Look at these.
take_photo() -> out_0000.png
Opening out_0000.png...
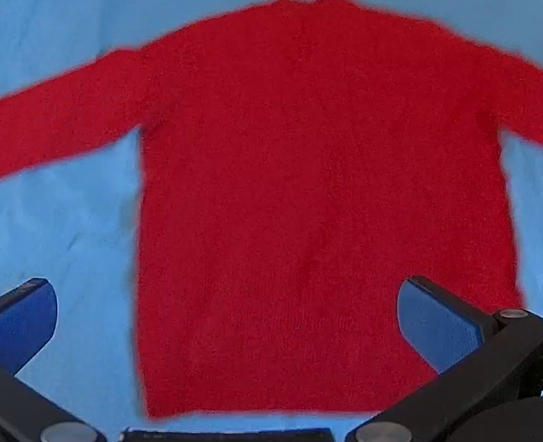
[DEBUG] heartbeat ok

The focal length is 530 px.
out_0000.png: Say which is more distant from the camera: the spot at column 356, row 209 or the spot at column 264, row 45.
the spot at column 264, row 45
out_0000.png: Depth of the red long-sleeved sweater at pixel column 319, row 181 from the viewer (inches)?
about 24.0 in
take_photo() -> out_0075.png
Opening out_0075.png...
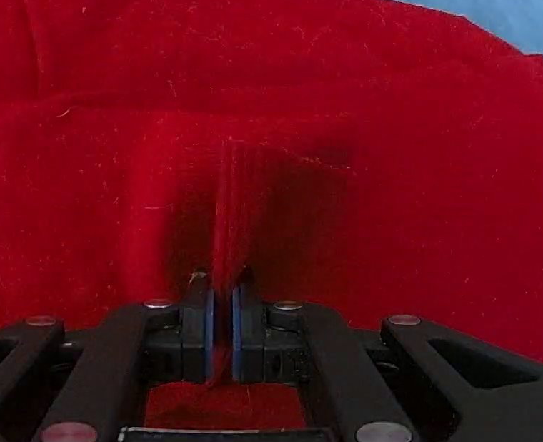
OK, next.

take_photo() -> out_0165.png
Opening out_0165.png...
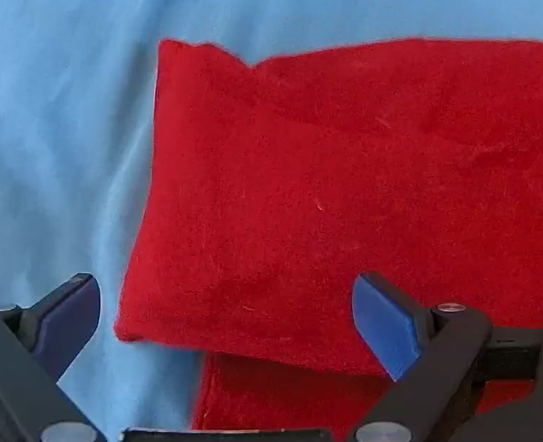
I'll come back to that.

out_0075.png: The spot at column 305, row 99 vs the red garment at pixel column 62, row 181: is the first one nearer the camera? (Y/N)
N
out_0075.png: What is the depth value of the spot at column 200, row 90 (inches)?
about 7.8 in
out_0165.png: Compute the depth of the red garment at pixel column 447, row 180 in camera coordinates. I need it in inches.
about 8.2 in
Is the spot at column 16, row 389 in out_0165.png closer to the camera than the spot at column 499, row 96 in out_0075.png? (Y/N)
Y
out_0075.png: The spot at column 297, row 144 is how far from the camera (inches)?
about 7.4 in
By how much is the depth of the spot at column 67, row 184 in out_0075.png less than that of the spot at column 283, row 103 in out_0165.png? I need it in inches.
2.6 in
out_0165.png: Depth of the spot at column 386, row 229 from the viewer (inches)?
about 7.6 in
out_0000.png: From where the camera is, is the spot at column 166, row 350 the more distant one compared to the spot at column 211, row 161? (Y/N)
N
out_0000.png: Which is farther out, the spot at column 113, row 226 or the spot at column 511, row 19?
the spot at column 511, row 19
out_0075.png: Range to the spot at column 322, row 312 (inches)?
about 4.2 in
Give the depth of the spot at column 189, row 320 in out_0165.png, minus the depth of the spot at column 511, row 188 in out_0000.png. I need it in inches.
-17.3 in
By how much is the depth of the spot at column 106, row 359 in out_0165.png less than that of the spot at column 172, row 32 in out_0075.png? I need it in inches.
1.2 in
